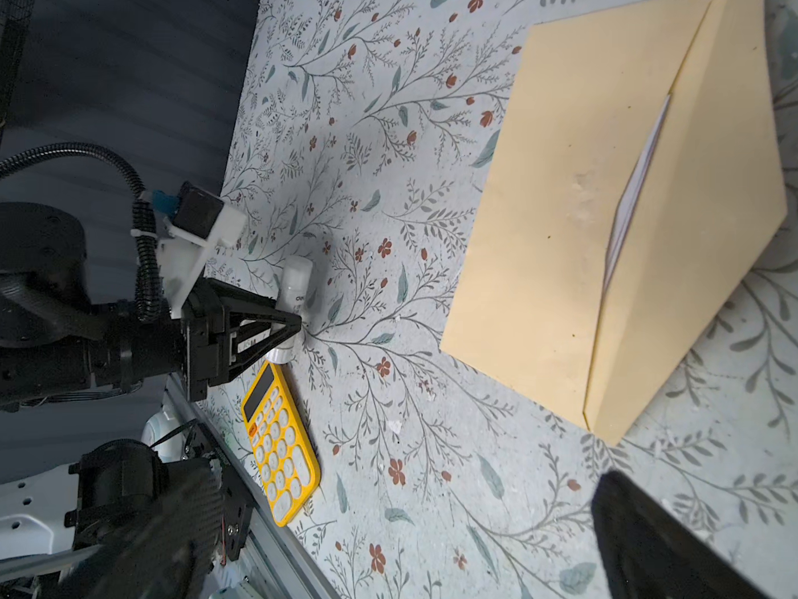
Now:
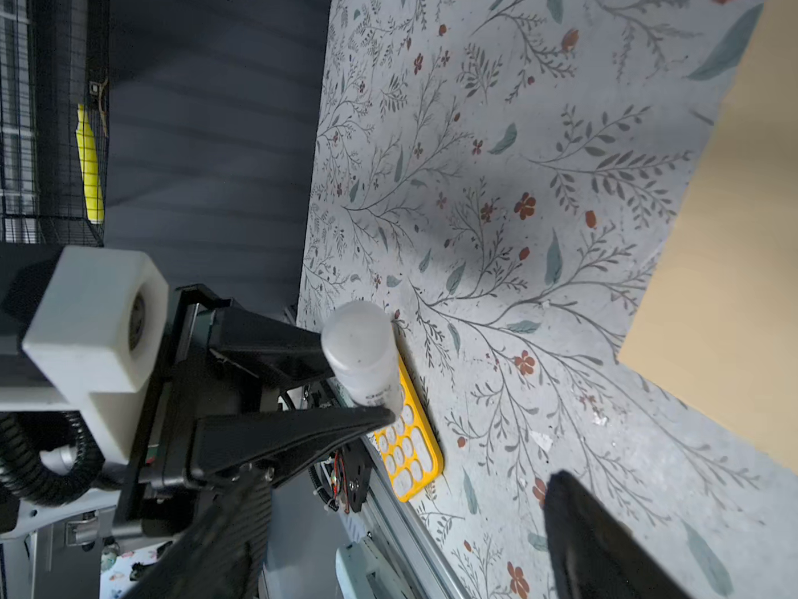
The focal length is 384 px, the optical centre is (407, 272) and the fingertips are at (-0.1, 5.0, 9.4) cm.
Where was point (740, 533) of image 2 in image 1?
[505, 450]
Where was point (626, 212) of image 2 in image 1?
[443, 248]
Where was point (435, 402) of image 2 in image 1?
[316, 420]
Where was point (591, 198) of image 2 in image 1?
[424, 239]
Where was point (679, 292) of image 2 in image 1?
[470, 296]
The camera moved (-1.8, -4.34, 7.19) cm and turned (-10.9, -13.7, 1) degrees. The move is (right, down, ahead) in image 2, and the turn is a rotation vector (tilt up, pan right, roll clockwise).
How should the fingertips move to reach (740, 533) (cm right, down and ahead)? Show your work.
Match in image 1: (505, 450)
Lens distortion: small
Without the rotation = (505, 450) rotated by (10.9, 13.7, -1) degrees = (603, 377)
Shift in y = 377 - 533 = -156 px
Pixels from centre = 377 - 272 = 105 px
Depth = (focal length · move down - pixels from centre · move ahead) / shift = (384 · (-4.34) - 105 · 7.19) / (-156) = (-1666.56 - 754.95) / (-156) = -2421.51 / (-156) = 15.5 cm
Right of the camera ≈ 13.5 cm
Down from the camera ≈ 9.9 cm
Offset = (right, down, depth) - fingertips = (13.5, 9.9, 15.5) - (-0.1, 5.0, 9.4) = (13.6, 4.9, 6.1) cm
If I closed now, would that point be between the fingertips? no
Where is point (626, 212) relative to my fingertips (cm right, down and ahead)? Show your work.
Match in image 1: (443, 248)
Lens distortion: small
Without the rotation = (443, 248) rotated by (10.9, 13.7, -1) degrees = (542, 168)
Shift in x = 542 - 626 = -84 px
Pixels from centre = 542 - 407 = 135 px
Depth = (focal length · move right - pixels from centre · move ahead) / shift = (384 · (-1.8) - 135 · 7.19) / (-84) = (-691.2 - 970.65) / (-84) = -1661.85 / (-84) = 19.8 cm
Right of the camera ≈ 11.3 cm
Down from the camera ≈ -2.9 cm
Offset = (right, down, depth) - fingertips = (11.3, -2.9, 19.8) - (-0.1, 5.0, 9.4) = (11.4, -7.9, 10.4) cm
If I closed now, would that point be between the fingertips? no
